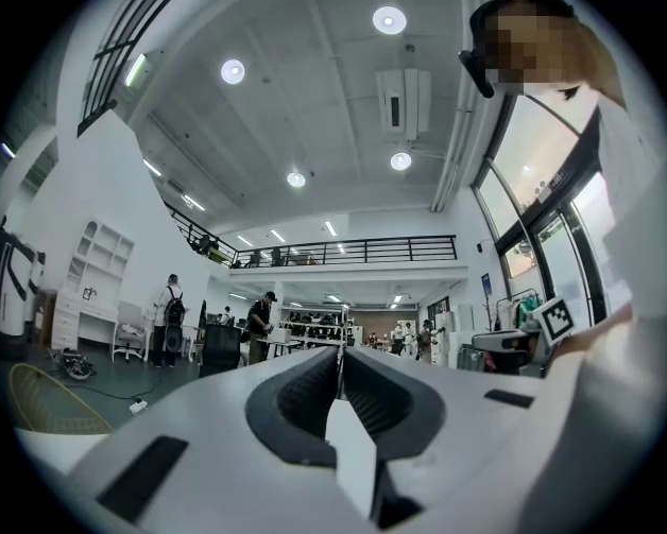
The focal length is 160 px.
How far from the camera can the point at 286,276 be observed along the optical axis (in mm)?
4906

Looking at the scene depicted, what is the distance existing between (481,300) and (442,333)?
182.5 cm

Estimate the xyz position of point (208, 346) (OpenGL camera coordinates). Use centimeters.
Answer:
(-157.3, -100.6, -160.7)

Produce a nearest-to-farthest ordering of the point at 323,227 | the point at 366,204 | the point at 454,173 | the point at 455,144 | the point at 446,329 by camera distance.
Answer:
the point at 455,144 < the point at 454,173 < the point at 446,329 < the point at 366,204 < the point at 323,227

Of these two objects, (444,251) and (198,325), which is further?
(444,251)

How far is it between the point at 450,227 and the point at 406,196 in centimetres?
185.0

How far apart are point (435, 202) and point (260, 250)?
21.823 feet

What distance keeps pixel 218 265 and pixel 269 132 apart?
194.41 inches

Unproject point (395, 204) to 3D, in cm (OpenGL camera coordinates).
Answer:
(211.8, 214.8, -503.8)

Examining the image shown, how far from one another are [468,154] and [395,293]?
16.207 feet

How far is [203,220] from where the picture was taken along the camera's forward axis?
7490mm

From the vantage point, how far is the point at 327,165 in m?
4.888

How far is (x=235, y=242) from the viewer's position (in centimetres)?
904.7

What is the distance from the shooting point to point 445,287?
5136 millimetres

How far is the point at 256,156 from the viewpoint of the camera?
180.73 inches

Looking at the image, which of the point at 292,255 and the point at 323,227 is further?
the point at 323,227

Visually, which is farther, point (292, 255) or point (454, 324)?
point (292, 255)

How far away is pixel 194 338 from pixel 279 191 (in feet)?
19.118

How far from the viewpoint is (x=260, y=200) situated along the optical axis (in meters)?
6.552

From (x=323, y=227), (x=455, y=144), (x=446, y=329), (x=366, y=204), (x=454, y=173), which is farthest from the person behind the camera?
(x=323, y=227)

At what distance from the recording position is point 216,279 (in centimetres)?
592.5

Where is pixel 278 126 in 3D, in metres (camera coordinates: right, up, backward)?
(-1.635, 4.127, -3.678)

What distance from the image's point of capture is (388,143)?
13.049 feet
